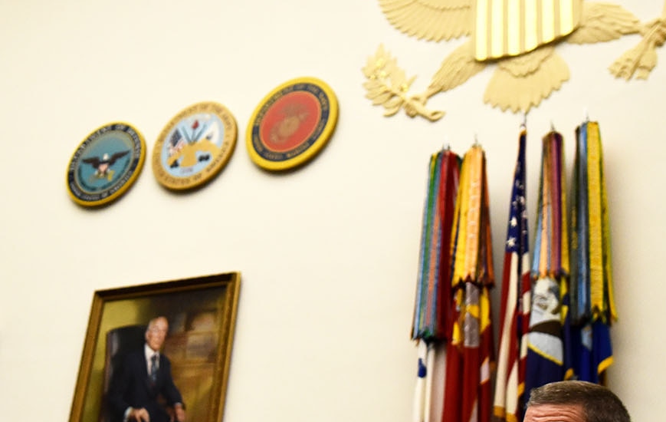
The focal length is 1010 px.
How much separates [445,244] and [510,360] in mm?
704

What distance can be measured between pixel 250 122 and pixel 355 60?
730 mm

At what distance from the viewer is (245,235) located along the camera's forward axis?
5713 millimetres

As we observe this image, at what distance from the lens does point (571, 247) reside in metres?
4.52

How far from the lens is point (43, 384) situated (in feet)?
19.2

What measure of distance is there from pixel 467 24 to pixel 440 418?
2216 mm

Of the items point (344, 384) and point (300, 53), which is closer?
point (344, 384)

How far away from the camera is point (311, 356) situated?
517cm

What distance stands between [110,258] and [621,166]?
3023mm

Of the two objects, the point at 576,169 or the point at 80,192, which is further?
the point at 80,192

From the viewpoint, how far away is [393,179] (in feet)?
17.7

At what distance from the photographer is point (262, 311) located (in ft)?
17.8

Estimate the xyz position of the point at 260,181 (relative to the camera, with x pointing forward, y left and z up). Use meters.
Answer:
(5.84, 0.42, 0.17)

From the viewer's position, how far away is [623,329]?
14.5 feet

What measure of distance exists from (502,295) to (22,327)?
309cm

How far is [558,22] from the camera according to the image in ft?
17.2

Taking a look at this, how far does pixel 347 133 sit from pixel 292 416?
1.62 meters

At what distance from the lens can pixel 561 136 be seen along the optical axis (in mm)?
4825

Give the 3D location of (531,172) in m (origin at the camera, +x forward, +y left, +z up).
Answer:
(4.84, -0.94, 0.18)

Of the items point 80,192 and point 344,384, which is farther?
point 80,192

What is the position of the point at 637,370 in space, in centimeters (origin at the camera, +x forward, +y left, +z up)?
(431, -129, -68)
